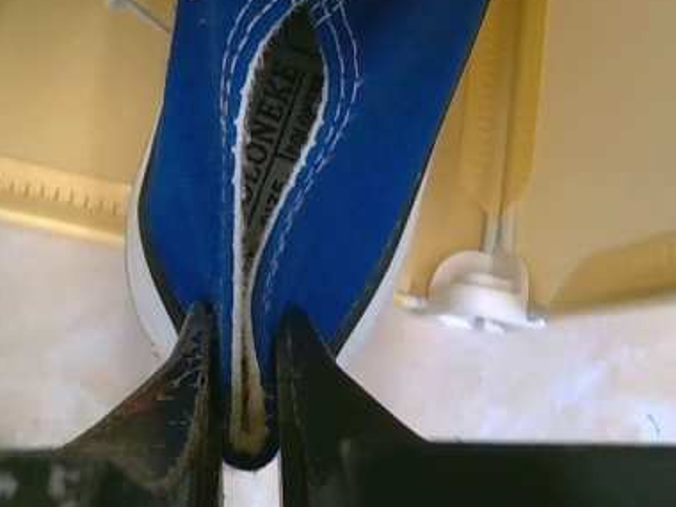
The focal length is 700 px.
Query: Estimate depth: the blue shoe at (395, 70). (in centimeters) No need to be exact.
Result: 14 centimeters
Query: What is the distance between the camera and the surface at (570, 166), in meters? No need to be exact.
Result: 0.19 meters
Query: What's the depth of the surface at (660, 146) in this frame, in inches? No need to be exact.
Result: 6 inches
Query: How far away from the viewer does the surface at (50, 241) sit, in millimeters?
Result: 185 millimeters
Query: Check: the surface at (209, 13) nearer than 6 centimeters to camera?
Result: no
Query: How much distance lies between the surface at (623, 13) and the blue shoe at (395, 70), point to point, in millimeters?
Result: 79 millimeters
